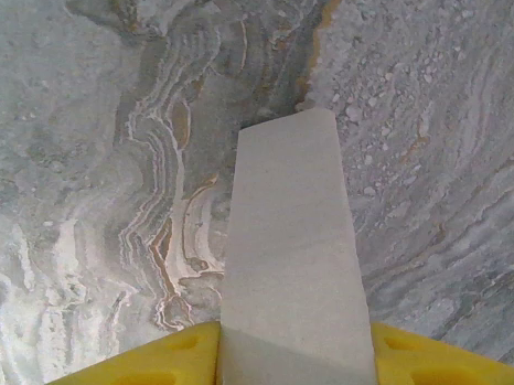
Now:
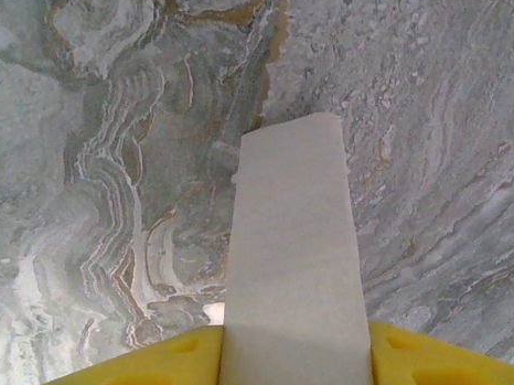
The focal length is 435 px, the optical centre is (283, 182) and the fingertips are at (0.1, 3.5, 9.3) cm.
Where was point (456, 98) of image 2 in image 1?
[495, 77]
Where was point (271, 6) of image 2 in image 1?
out of view
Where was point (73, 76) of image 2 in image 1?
[134, 32]
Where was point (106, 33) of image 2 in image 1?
out of view
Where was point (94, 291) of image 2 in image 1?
[129, 262]
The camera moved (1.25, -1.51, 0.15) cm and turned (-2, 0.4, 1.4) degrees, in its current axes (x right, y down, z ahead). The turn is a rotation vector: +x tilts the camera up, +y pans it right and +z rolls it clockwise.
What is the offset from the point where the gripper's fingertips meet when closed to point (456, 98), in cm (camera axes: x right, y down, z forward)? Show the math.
Match in image 1: (495, 77)
Lens distortion: small
With the camera's turn undone = (495, 77) rotated by (2, -0.4, -1.4) degrees = (490, 56)
Disparity in y = 56 - 98 = -42 px
Pixels from centre = 56 - 182 = -126 px
Depth = (focal length * move down - pixels from centre * move ahead) / disparity = (435 * (-1.51) - (-126) * 0.15) / (-42) = (-656.85 - (-18.9)) / (-42) = -637.95 / (-42) = 15.2 cm
Right of the camera = (x - centre x) * depth / focal length = (456 - 283) * 15.2 / 435 = 6.0 cm
Down from the camera = (y - centre y) * depth / focal length = (98 - 182) * 15.2 / 435 = -2.9 cm
From the fingertips = (right, down, depth) - fingertips = (6.0, -2.9, 15.2) - (0.1, 3.5, 9.3) = (5.9, -6.4, 5.9) cm
Between the fingers? no
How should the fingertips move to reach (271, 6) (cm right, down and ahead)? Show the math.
Match in image 1: out of view, so can't triangulate
Estimated depth ~ 11.0 cm
Right of the camera = (x - centre x) * depth / focal length = (271 - 283) * 11.0 / 435 = -0.3 cm
Down from the camera = (y - centre y) * depth / focal length = (6 - 182) * 11.0 / 435 = -4.5 cm
From the fingertips = (right, down, depth) - fingertips = (-0.3, -4.5, 11.0) - (0.1, 3.5, 9.3) = (-0.4, -8.0, 1.7) cm
Between the fingers? no
